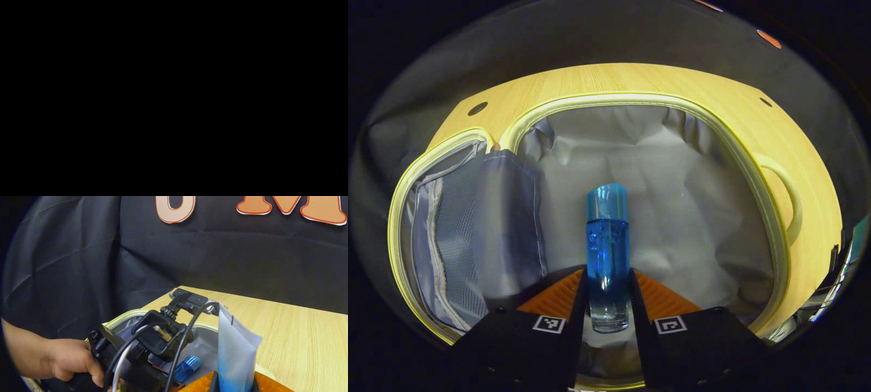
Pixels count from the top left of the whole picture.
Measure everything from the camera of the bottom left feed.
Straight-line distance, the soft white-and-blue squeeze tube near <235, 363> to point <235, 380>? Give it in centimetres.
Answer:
1.9 cm
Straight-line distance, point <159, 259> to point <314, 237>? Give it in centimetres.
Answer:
72.6 cm
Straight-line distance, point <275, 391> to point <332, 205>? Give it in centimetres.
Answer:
56.2 cm
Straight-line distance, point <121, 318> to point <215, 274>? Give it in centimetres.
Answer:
43.3 cm
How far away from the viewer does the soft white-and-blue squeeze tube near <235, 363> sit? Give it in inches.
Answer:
3.9 in
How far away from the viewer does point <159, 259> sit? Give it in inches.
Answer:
33.5 in
